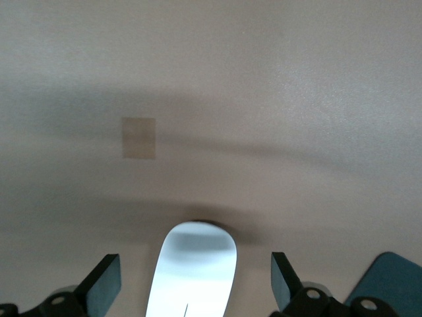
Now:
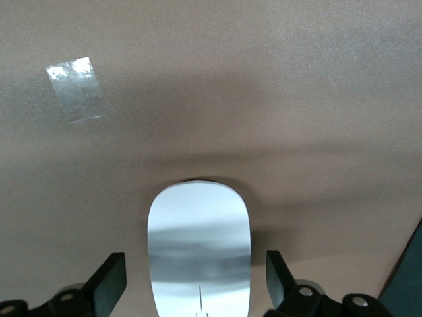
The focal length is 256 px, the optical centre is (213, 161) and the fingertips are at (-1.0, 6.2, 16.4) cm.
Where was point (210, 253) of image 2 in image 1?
[202, 277]
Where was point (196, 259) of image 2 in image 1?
[190, 281]
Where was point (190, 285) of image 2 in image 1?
[179, 300]
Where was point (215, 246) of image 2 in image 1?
[207, 272]
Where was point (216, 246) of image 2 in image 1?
[207, 272]
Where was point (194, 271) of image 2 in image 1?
[186, 290]
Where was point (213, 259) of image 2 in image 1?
[202, 282]
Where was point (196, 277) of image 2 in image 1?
[186, 294]
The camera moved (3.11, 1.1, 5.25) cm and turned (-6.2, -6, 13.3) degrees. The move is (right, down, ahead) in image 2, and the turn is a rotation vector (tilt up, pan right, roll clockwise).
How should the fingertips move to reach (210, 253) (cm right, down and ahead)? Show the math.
In image 1: (202, 277)
Lens distortion: small
Corrected for the turn = (202, 277) rotated by (6.2, 6, -13.3) degrees = (251, 242)
Parallax in x = 251 - 210 = 41 px
Pixels from centre = 251 - 213 = 38 px
Depth = (focal length * move right - pixels from centre * move ahead) / parallax = (256 * 3.11 - 38 * 5.25) / 41 = (796.16 - 199.5) / 41 = 596.66 / 41 = 14.6 cm
Right of the camera = (x - centre x) * depth / focal length = (210 - 213) * 14.6 / 256 = -0.2 cm
Down from the camera = (y - centre y) * depth / focal length = (253 - 161) * 14.6 / 256 = 5.2 cm
Offset = (right, down, depth) - fingertips = (-0.2, 5.2, 14.6) - (-1.0, 6.2, 16.4) = (0.8, -1.0, -1.8) cm
Between the fingers? maybe
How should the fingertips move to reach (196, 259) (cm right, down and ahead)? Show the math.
In image 1: (190, 281)
Lens distortion: small
Corrected for the turn = (190, 281) rotated by (6.2, 6, -13.3) degrees = (241, 248)
Parallax in x = 241 - 196 = 45 px
Pixels from centre = 241 - 213 = 28 px
Depth = (focal length * move right - pixels from centre * move ahead) / parallax = (256 * 3.11 - 28 * 5.25) / 45 = (796.16 - 147) / 45 = 649.16 / 45 = 14.4 cm
Right of the camera = (x - centre x) * depth / focal length = (196 - 213) * 14.4 / 256 = -1.0 cm
Down from the camera = (y - centre y) * depth / focal length = (259 - 161) * 14.4 / 256 = 5.5 cm
Offset = (right, down, depth) - fingertips = (-1.0, 5.5, 14.4) - (-1.0, 6.2, 16.4) = (0.0, -0.7, -2.0) cm
Between the fingers? yes
